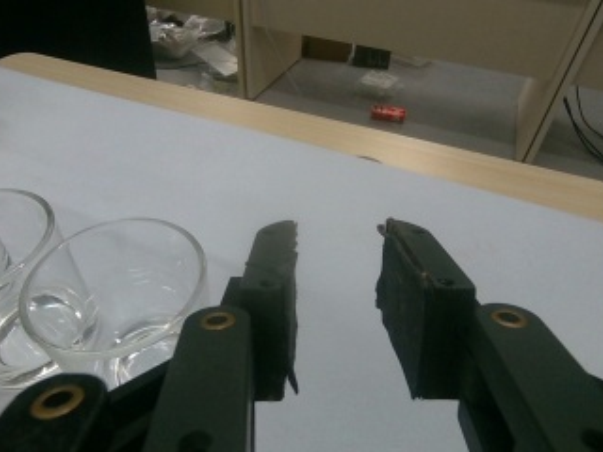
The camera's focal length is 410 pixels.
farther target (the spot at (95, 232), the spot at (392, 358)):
the spot at (392, 358)
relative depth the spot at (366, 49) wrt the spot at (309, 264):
190.6 centimetres
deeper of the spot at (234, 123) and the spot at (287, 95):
the spot at (287, 95)
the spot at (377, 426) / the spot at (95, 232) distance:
17.0 centimetres
